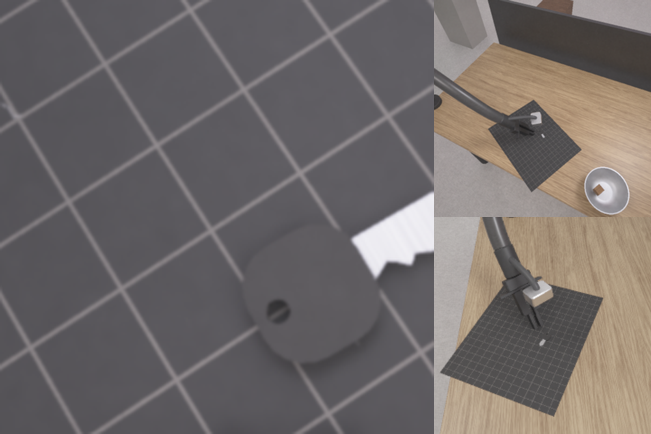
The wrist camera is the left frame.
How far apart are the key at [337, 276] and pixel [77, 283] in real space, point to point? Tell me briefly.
I'd say 4.5 centimetres.
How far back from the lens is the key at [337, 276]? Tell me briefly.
Roughly 11.2 centimetres.
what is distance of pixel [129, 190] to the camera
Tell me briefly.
I'd say 12.4 centimetres.
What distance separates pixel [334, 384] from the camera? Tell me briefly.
That's 11.2 centimetres.
